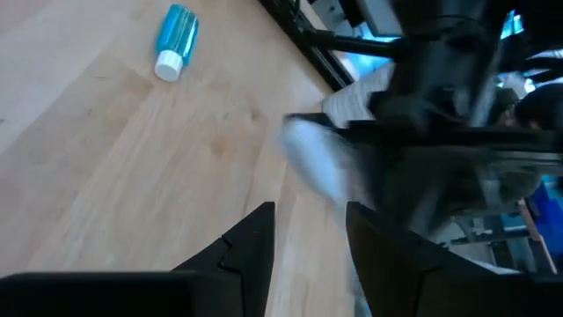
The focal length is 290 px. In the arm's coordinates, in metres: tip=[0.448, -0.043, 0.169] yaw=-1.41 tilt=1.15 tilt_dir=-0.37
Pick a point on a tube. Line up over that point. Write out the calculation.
Tube: pixel (177, 40)
Going straight down, the gripper lands at: (125, 269)
Error right in the image ≈ -0.023 m, after correcting for the viewing angle (in raw pixels, the point is right of the landing spot)
Error up in the image ≈ 0.210 m
Image right, in the arm's axes = (cos(yaw), sin(yaw)) = (cos(-1.41), sin(-1.41)) = (0.160, -0.987)
Image up, in the arm's axes = (-sin(yaw), cos(yaw)) = (0.987, 0.160)
Move = error right * image right + error up * image up = -0.023 * (0.160, -0.987) + 0.210 * (0.987, 0.160) = (0.204, 0.056) m
Goal = tip + move = (0.448, -0.043) + (0.204, 0.056) = (0.652, 0.013) m
Distance to move = sqrt(0.204^2 + 0.056^2) = 0.212 m
Lined up before the move (within 0.02 m)? 0.212 >= 0.02, so no
